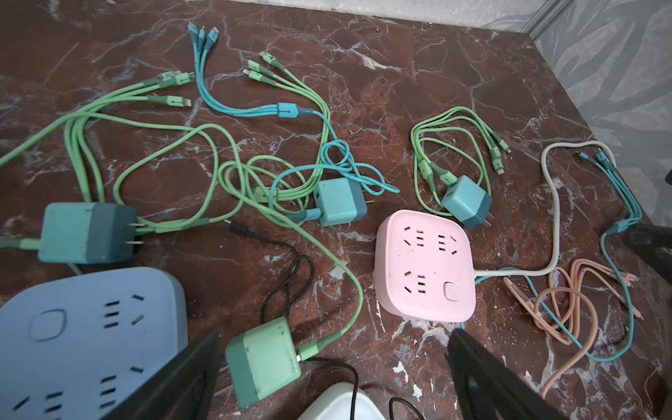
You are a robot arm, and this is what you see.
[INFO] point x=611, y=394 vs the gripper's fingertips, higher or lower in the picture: lower
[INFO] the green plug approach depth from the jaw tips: 0.044 m
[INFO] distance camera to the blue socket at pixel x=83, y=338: 0.149 m
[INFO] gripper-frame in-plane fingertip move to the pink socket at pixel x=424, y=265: 0.089 m to the right, 0.061 m down
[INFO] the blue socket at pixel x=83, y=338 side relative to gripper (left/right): left
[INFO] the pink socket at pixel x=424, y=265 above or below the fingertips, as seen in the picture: above
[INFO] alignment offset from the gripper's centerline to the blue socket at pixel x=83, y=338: 0.158 m to the left, 0.047 m down
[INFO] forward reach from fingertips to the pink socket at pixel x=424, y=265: 0.119 m
